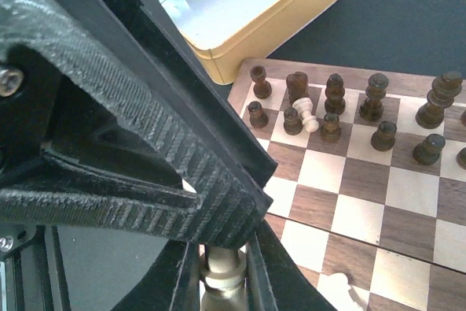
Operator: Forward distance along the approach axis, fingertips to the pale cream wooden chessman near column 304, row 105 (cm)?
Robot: 16
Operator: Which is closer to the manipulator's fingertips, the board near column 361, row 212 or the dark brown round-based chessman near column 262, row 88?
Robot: board
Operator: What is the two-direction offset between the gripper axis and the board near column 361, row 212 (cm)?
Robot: right by 10, down by 8
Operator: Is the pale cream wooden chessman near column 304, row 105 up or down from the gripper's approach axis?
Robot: down
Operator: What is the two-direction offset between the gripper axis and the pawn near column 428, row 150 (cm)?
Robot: right by 14, down by 3
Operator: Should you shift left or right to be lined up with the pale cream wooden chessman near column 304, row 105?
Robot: right
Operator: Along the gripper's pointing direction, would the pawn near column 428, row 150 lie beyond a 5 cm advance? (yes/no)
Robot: Yes
